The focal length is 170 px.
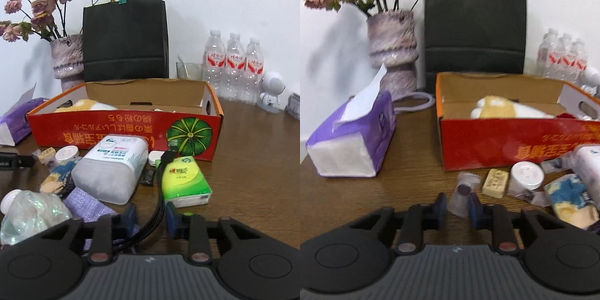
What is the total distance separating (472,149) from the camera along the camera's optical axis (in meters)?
0.184

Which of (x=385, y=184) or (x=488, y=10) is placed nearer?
(x=385, y=184)

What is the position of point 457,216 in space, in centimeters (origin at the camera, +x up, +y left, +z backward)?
(-6.5, -0.7, -16.0)

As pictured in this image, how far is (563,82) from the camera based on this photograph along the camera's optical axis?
362mm

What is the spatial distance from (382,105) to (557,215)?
0.872 feet

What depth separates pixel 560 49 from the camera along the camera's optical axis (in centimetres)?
40.8

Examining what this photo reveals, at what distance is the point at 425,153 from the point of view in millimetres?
246

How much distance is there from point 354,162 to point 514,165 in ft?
0.646

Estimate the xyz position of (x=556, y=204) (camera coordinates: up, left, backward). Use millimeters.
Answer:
(-56, -109, -145)

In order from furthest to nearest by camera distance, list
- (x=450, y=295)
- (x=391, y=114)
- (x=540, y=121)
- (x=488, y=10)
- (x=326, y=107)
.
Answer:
1. (x=326, y=107)
2. (x=488, y=10)
3. (x=391, y=114)
4. (x=540, y=121)
5. (x=450, y=295)

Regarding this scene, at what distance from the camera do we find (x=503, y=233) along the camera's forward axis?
0.068 meters

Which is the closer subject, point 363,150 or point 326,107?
point 363,150

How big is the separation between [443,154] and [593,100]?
1.158ft

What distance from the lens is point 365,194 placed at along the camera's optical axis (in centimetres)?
18.6

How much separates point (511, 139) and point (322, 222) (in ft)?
0.791

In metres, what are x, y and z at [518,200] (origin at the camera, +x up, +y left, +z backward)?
(-0.054, -0.075, -0.171)

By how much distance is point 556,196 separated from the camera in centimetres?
15.3

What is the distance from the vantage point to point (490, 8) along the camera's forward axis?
0.310m

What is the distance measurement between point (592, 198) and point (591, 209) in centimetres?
1.9

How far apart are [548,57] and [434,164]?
50.1 centimetres

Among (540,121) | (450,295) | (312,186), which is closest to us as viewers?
(450,295)

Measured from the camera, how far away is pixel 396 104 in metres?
0.403

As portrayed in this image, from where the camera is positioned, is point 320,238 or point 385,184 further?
point 385,184
